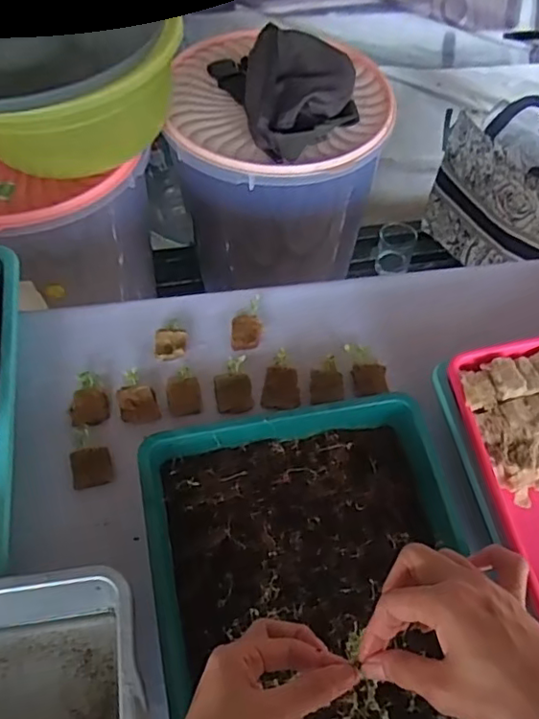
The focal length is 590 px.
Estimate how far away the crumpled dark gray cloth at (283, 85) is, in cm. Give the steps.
Opposite edges: (258, 35), (326, 138)
Actual span ≈ 16.8 cm
Span in the image = √((326 - 258)² + (138 - 35)²) = 123 px
Depth = focal length · actual span / span in the image = 590 · 16.8 / 123 = 80.6 cm
